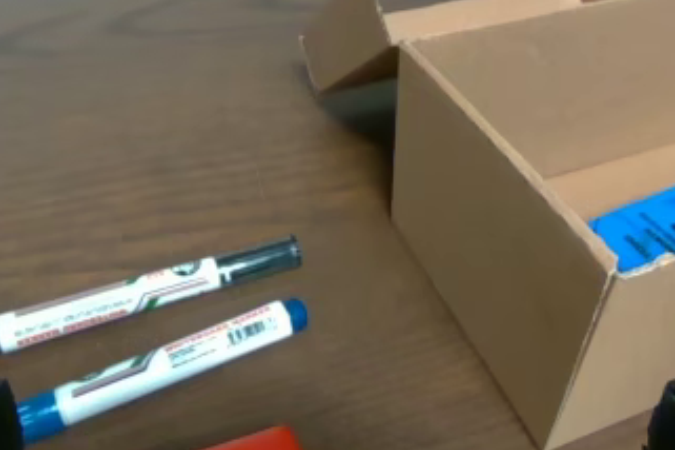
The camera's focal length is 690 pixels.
Looking at this frame, how far are the fingertips from the blue-capped marker @ (213, 345) in cm?
Answer:
18.5
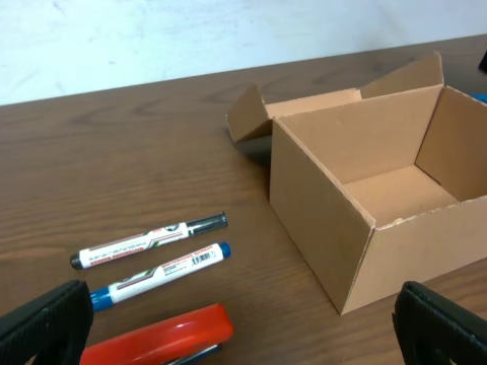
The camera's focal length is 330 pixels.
Looking at this frame, how far are the fingertips from the blue-capped marker in cm?
Answer:
18.5
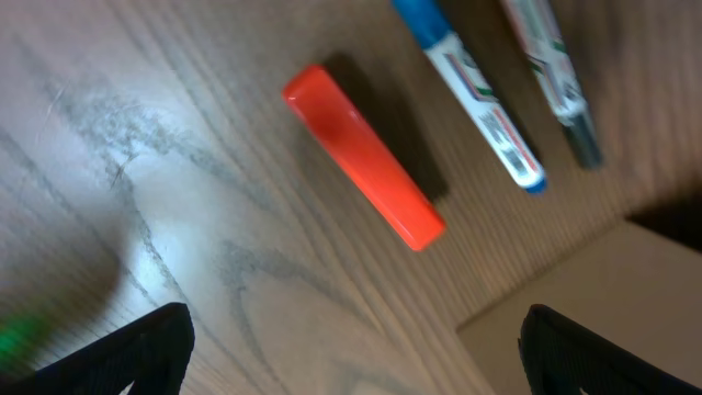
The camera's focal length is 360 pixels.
Looking at this frame, how far are the fingertips from the blue-capped marker @ (440, 42) in cm?
Answer:
13.2
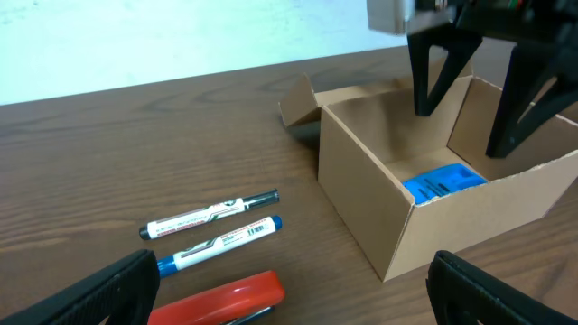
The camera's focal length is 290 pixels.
Looking at this frame, how far are the fingertips from the blue-capped marker @ (256, 230) in cm?
Answer:
18.6
